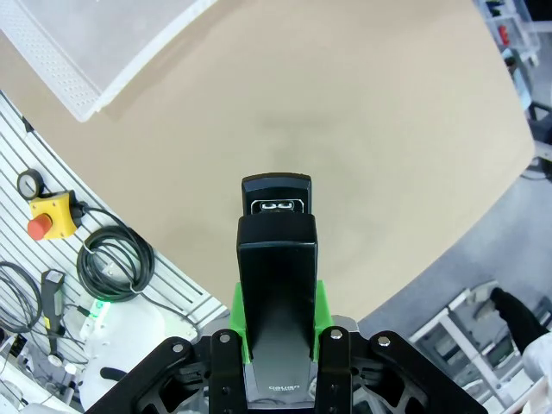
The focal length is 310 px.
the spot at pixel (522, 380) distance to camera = 2273 mm
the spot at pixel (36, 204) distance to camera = 434 mm
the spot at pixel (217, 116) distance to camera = 354 mm
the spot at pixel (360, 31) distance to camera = 333 mm
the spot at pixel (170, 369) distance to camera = 88 mm
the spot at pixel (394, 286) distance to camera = 492 mm
